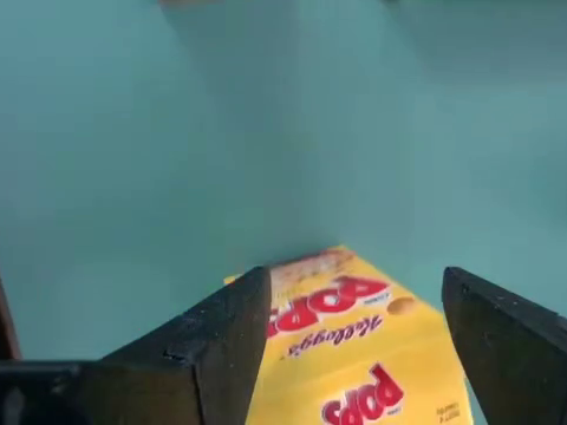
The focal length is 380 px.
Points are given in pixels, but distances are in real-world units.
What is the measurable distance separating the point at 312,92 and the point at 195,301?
13.5 centimetres

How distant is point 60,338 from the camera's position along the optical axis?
0.212 m

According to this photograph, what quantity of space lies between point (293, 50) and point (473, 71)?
0.114 metres

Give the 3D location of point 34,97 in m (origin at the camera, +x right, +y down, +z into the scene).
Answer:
(-0.119, -0.055, 0.196)

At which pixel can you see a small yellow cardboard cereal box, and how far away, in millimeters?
(354, 353), 112 millimeters

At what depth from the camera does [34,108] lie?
197 mm

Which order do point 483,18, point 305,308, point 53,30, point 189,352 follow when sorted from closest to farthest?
point 189,352
point 305,308
point 53,30
point 483,18

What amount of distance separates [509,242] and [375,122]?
128 mm

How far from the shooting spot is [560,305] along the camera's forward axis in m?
0.260

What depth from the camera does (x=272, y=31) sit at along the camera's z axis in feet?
0.682

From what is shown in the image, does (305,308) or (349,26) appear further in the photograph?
(349,26)

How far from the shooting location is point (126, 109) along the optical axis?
0.203 m

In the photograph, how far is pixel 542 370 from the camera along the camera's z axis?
0.198 ft

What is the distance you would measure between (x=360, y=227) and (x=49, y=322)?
6.95 inches

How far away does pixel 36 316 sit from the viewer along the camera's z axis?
209mm

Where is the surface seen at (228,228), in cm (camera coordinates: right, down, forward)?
(-3.0, 0.9, 21.8)

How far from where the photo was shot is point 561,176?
0.247m

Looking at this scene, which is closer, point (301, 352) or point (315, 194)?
point (301, 352)
